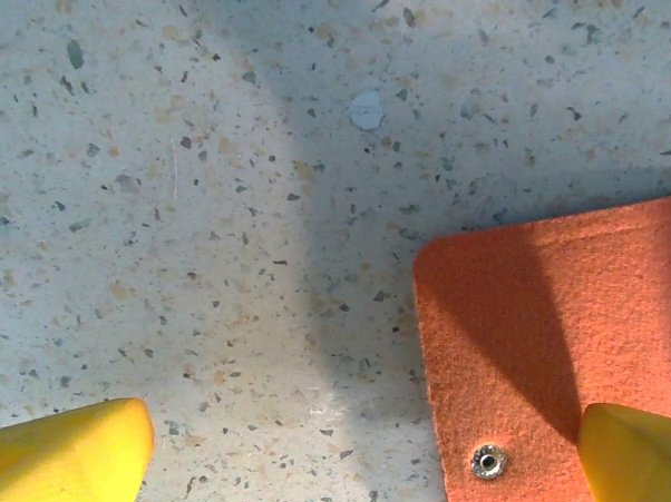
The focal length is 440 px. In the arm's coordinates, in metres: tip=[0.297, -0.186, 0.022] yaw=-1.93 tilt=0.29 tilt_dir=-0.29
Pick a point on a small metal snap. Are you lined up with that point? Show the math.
Small metal snap: pixel (487, 461)
Where the gripper would land: (363, 397)
Offset right in the picture ≈ 0.030 m
Offset up in the picture ≈ -0.014 m
Picture right, in the arm's axes = (cos(yaw), sin(yaw)) = (cos(-1.93), sin(-1.93)) = (-0.352, -0.936)
Picture up, in the arm's axes = (-sin(yaw), cos(yaw)) = (0.936, -0.352)
Move = offset right · picture right + offset up · picture up = 0.030 · (-0.352, -0.936) + (-0.014) · (0.936, -0.352) = (-0.024, -0.023) m
Target = tip + move = (0.297, -0.186) + (-0.024, -0.023) = (0.273, -0.209) m
Distance to move = √((-0.024)² + (-0.023)²) = 0.033 m
Lined up (within 0.02 m)? 0.033 ≥ 0.02, so no
